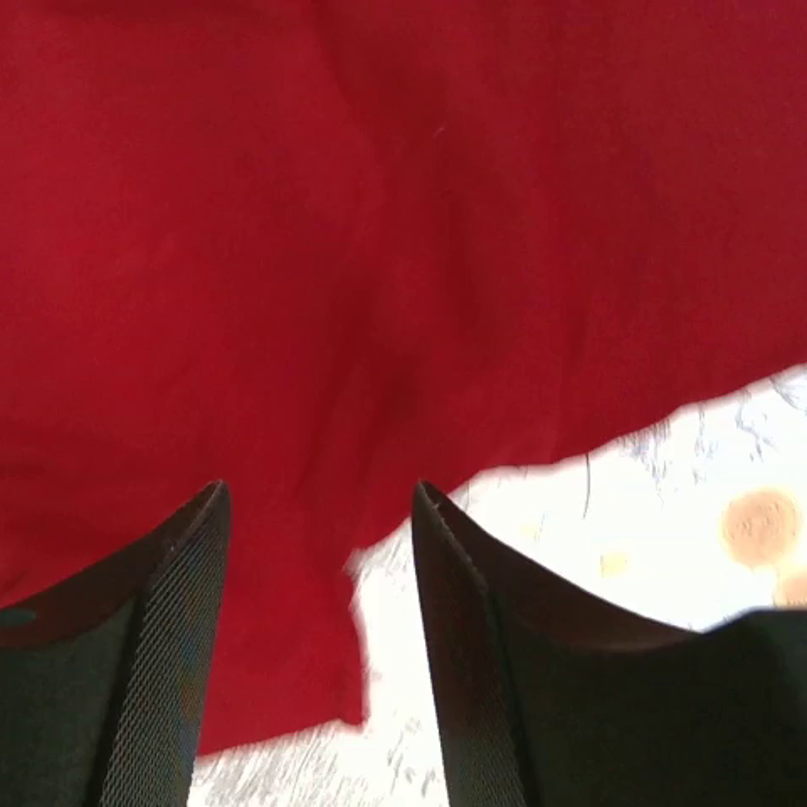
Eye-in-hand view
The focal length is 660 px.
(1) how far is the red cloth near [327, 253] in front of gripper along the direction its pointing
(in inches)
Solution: approx. 5.4 in
